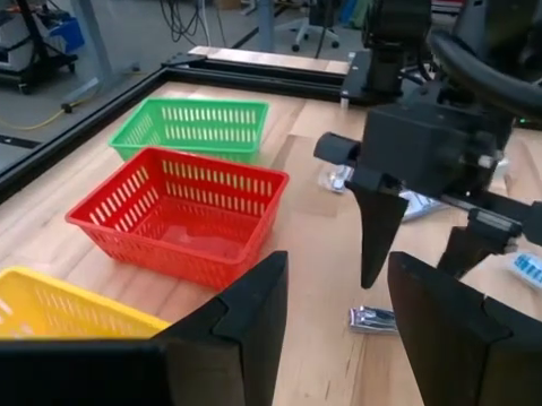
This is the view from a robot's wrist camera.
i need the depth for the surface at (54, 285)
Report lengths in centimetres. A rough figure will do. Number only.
25

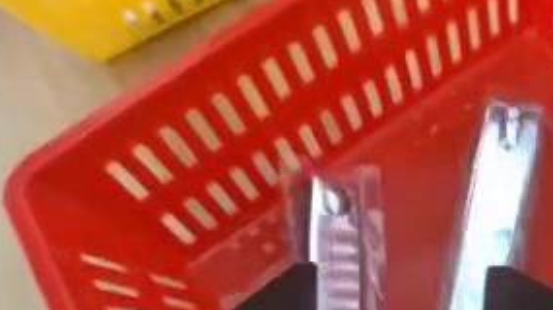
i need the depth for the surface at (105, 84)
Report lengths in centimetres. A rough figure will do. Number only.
22

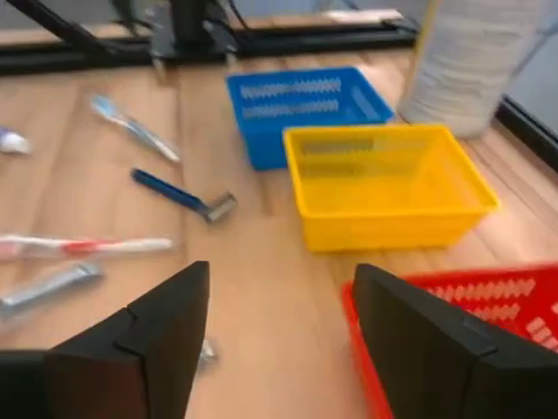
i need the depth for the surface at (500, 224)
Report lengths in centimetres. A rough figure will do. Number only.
36

